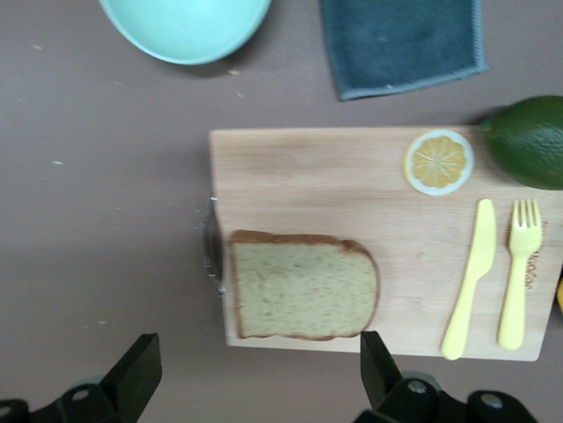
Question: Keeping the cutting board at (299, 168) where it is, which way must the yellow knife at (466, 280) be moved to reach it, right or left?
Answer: left

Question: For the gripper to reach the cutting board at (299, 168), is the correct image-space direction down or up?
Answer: up

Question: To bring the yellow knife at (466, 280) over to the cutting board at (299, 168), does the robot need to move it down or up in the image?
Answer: up

